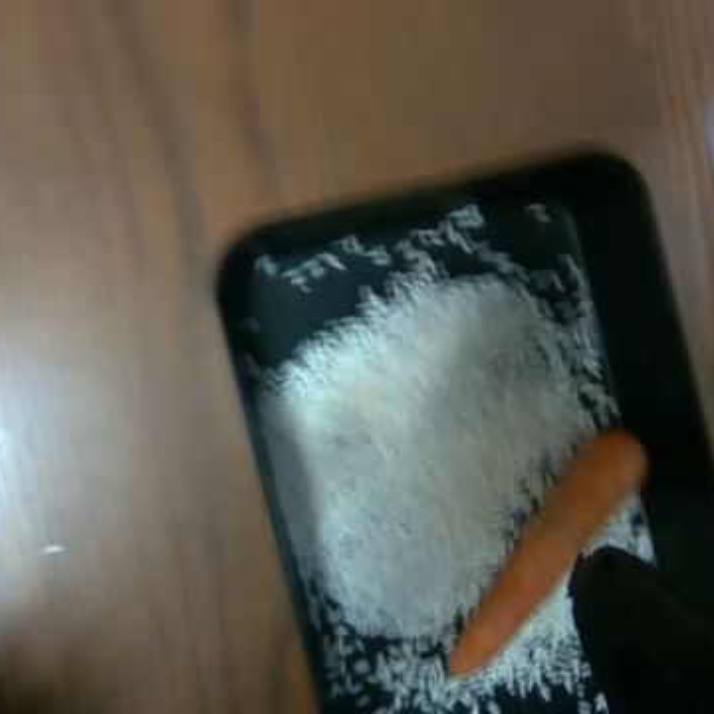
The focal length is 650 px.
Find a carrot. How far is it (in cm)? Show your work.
Position in the image: (605, 473)
Edges: (450, 660), (633, 438)
Apparent size = sqrt((633 - 450)**2 + (660 - 438)**2) = 288 px
Physical size ~ 12.6 cm
Distance from the camera = focal length * physical size / apparent size = 650 * 12.6 / 288 = 28.4 cm
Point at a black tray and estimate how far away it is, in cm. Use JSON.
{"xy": [588, 189], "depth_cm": 28.7}
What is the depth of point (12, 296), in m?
0.273
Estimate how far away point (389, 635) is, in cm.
28.6
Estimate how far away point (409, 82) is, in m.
0.295
